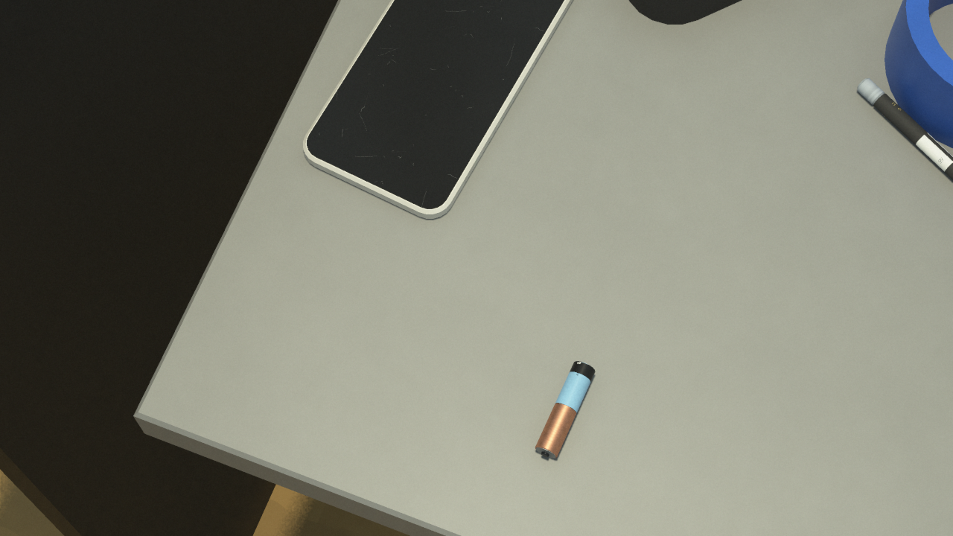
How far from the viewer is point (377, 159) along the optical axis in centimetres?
80.1

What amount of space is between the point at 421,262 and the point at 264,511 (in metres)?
0.796

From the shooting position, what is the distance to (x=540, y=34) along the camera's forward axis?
826 millimetres

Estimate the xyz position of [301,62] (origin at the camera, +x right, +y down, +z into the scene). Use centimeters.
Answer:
(-12.2, -14.3, 118.6)

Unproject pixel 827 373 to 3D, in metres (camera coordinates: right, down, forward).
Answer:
(0.157, 0.047, 0.764)

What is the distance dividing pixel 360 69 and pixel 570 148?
0.108m

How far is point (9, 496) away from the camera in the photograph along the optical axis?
154.5cm

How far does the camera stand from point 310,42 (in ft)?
3.903

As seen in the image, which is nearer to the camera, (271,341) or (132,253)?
(271,341)

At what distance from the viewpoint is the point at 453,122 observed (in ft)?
2.650

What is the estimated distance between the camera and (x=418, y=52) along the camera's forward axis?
2.700ft

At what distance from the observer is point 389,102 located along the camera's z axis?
31.99 inches

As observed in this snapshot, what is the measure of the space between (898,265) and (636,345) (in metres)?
0.128

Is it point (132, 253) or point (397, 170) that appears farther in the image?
point (132, 253)

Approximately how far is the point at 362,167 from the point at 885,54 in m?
0.259

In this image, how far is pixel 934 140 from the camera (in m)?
0.801

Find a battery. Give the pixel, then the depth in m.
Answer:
[565,409], 0.748 m

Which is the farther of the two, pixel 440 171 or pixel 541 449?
pixel 440 171
